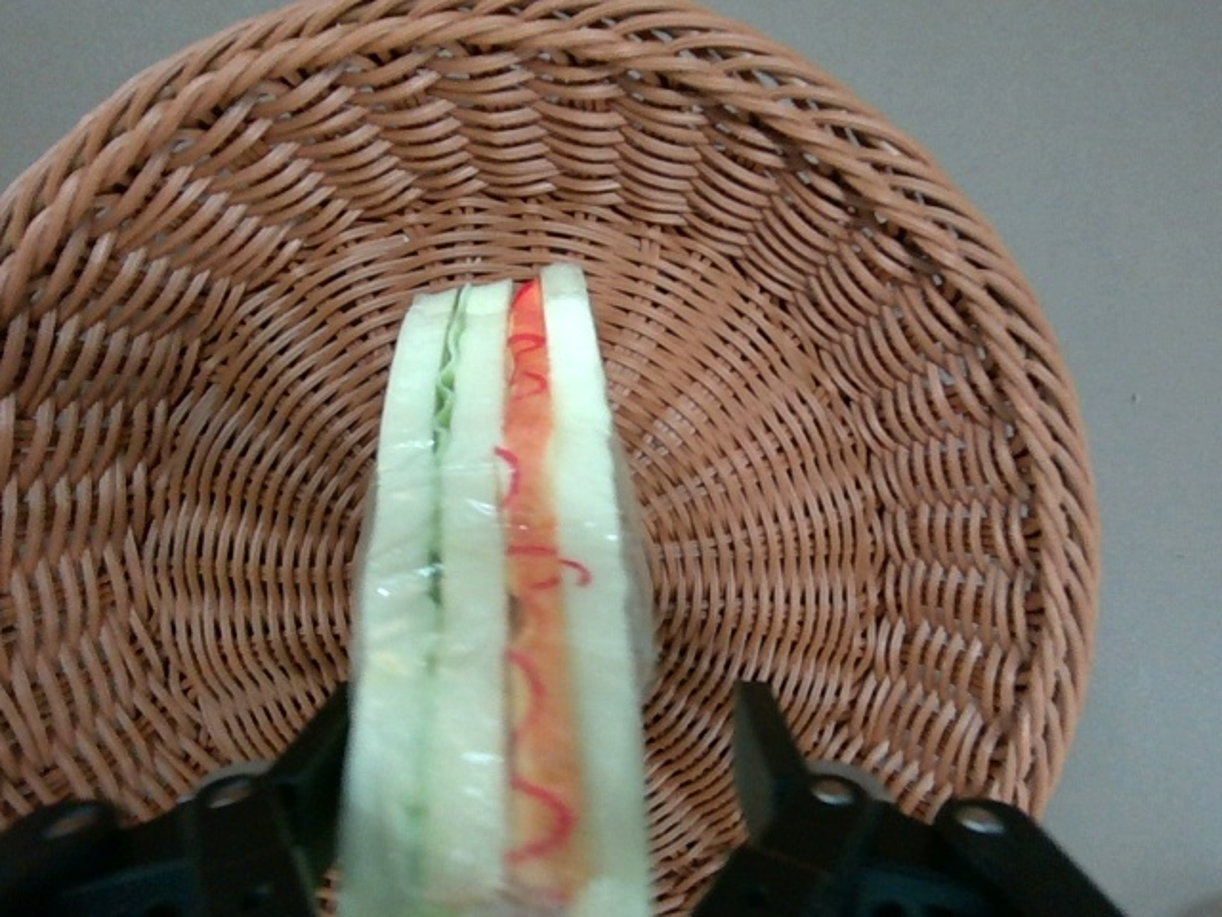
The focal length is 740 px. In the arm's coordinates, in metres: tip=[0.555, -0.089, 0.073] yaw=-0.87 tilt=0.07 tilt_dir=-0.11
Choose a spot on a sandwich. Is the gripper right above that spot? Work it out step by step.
Sandwich: pixel (503, 612)
Going straight down, the gripper lands at: (561, 705)
Gap right in the image ≈ -0.009 m
Gap up in the image ≈ 0.031 m
Image right, in the arm's axes = (cos(yaw), sin(yaw)) = (cos(-0.87), sin(-0.87)) = (0.645, -0.764)
Image up, in the arm's axes = (-sin(yaw), cos(yaw)) = (0.764, 0.645)
Move = gap right × image right + gap up × image up = -0.009 × (0.645, -0.764) + 0.031 × (0.764, 0.645) = (0.018, 0.027) m
Target = tip + move = (0.555, -0.089) + (0.018, 0.027) = (0.573, -0.062) m
Distance to move = √(0.018² + 0.027²) = 0.032 m
Lined up (within 0.02 m)? 0.032 ≥ 0.02, so no
